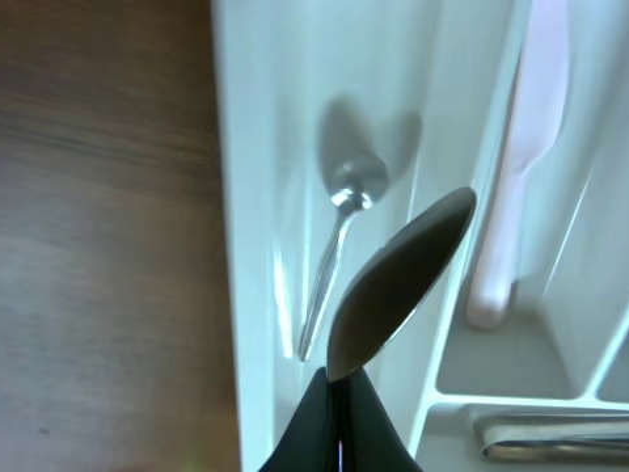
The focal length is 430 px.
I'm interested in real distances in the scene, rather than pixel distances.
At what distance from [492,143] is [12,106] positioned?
0.718 ft

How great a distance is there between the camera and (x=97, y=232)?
0.23m

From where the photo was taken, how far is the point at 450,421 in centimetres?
27.8

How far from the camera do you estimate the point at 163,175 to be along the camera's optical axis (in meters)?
0.21

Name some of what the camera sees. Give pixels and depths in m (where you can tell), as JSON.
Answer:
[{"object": "tray wall", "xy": [245, 264], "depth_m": 0.178}, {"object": "metal spoon", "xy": [402, 278]}]

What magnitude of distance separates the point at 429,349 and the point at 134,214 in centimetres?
16.1

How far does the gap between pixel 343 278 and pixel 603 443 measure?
0.22 metres

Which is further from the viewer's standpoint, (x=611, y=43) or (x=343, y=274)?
(x=343, y=274)

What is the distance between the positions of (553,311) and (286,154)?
0.17m

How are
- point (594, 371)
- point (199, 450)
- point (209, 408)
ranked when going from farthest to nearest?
point (199, 450), point (209, 408), point (594, 371)

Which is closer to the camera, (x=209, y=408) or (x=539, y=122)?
(x=539, y=122)

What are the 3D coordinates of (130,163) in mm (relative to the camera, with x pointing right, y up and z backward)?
(-88, 35, -210)

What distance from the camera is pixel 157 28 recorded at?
181 millimetres

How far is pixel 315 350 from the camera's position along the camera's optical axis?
25.9cm

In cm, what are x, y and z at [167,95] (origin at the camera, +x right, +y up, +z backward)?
(-6.5, 6.3, -19.4)

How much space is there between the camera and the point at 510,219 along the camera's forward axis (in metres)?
0.21

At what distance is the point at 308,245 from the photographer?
22.5 cm

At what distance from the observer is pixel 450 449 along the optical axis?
0.28m
